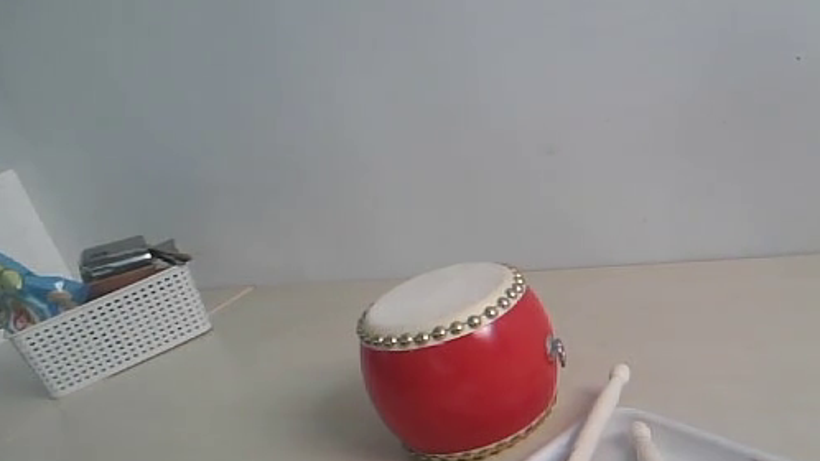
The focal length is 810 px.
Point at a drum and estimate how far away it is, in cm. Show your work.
Pixel: (458, 366)
Edges: (373, 405), (549, 318)
Size in the image = sqrt((549 - 373)**2 + (405 - 318)**2) = 196 px
Physical size ~ 13.5 cm
Depth = focal length * physical size / size in the image = 810 * 13.5 / 196 = 55.8 cm
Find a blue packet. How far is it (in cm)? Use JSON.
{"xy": [5, 288], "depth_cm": 94.7}
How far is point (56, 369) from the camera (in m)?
0.959
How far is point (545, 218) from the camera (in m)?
0.831
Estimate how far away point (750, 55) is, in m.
0.644
